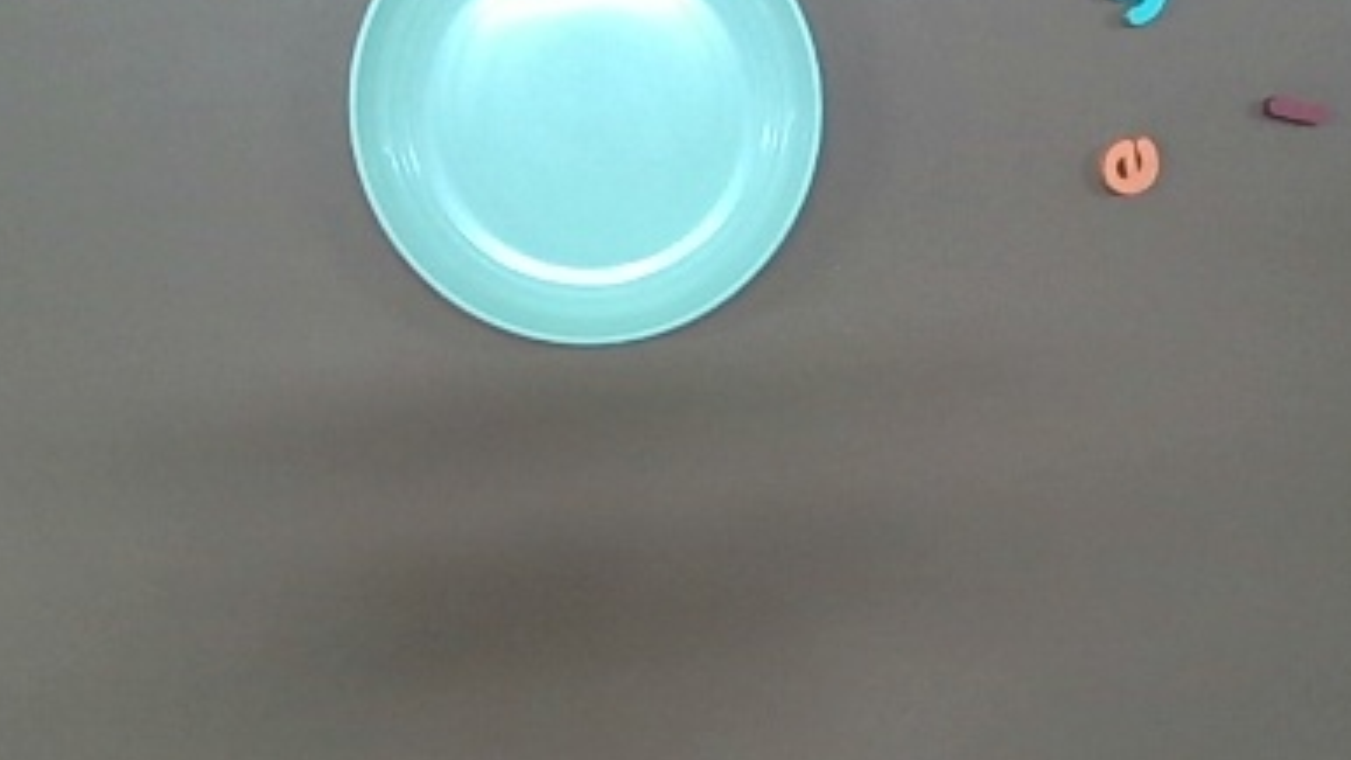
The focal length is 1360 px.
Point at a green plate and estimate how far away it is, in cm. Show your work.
Position in the image: (586, 106)
Opposite edges: (348, 108), (824, 108)
Size in pixels = 824 - 348 = 476 px
Physical size ≈ 20.0 cm
Depth = focal length * physical size / size in pixels = 1360 * 20.0 / 476 = 57.1 cm
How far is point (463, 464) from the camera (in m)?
0.615
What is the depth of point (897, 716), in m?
0.651
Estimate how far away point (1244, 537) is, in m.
0.649
